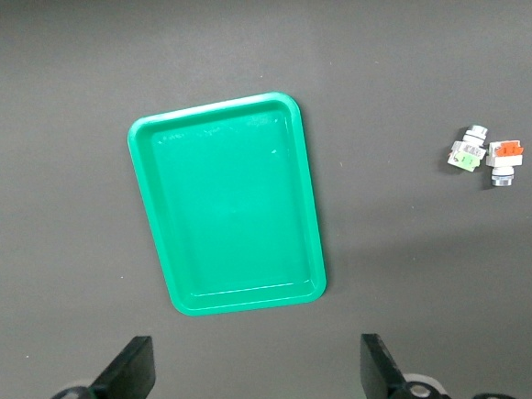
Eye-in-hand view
In reality, the green tray located at <224, 176> is 10.4 inches wide.
The range from the camera to the green tray located at <224, 176> is 22.3 inches.
The orange block located at <509, 147> lies at roughly 19.6 inches from the camera.
